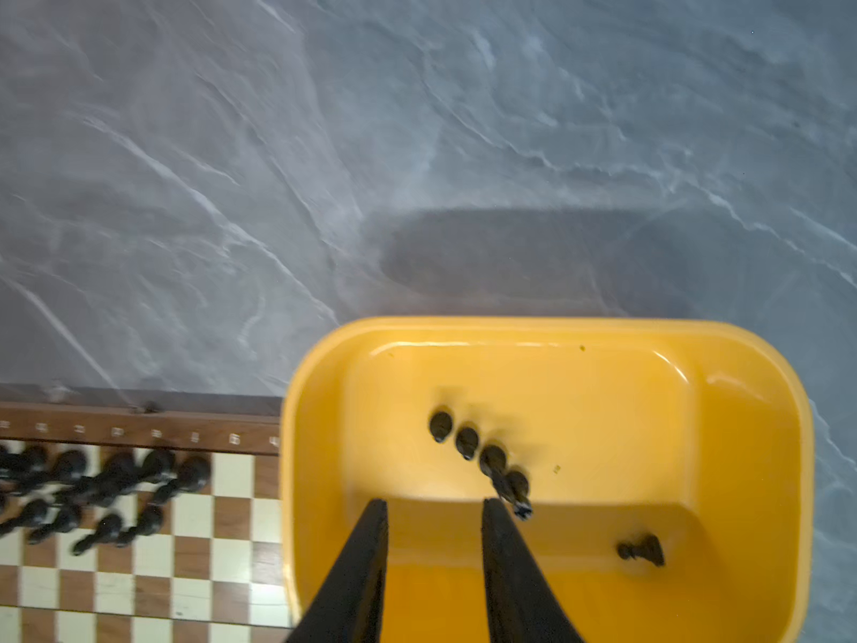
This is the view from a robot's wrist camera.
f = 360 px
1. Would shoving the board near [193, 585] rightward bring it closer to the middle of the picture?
yes
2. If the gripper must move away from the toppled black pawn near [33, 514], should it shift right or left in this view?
right
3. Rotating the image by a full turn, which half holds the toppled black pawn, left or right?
left
